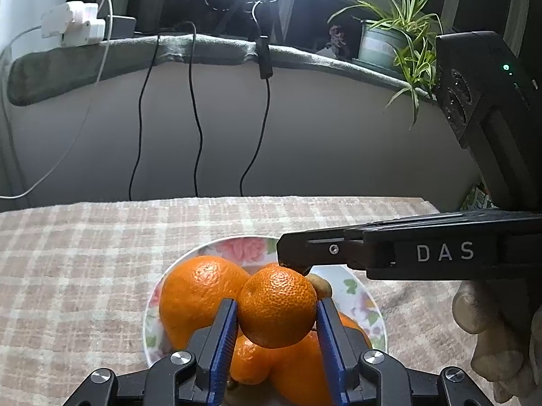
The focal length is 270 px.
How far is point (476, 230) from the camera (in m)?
0.07
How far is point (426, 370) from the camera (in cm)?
19.7
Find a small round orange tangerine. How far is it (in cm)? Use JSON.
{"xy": [277, 307], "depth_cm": 10.6}
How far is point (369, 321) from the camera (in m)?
0.20
